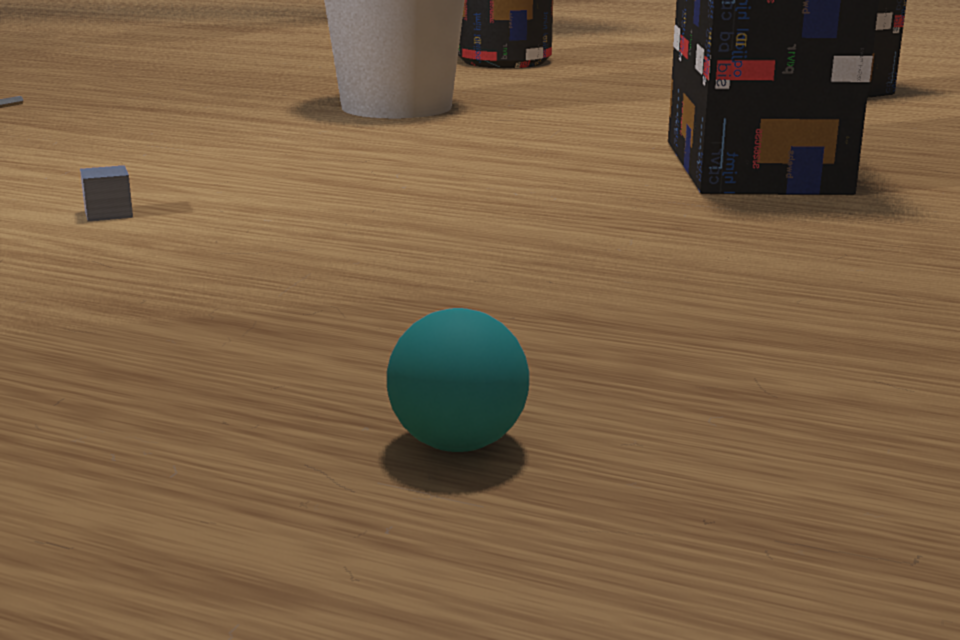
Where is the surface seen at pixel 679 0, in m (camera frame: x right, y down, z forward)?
(0.092, -0.147, 0.548)

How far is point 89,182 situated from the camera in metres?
0.44

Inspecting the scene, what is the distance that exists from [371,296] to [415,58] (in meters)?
0.28

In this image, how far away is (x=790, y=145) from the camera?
1.585 feet

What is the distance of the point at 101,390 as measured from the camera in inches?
12.02

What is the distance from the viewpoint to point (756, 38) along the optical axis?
46.8 centimetres

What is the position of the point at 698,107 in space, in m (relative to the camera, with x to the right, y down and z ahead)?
(0.091, -0.088, 0.496)

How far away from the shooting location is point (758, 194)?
1.611 ft

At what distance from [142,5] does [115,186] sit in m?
0.76

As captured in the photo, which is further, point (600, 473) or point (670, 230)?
point (670, 230)

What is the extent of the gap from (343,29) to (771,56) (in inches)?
9.69

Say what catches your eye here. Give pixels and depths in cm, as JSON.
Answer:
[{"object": "ball", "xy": [457, 379], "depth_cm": 25.6}]

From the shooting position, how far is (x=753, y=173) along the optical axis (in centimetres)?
48.7

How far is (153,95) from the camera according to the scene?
0.69 metres

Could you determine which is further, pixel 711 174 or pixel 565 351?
pixel 711 174

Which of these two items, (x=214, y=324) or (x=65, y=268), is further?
(x=65, y=268)

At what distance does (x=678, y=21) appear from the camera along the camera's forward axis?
550mm

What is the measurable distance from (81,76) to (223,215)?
35.4 centimetres
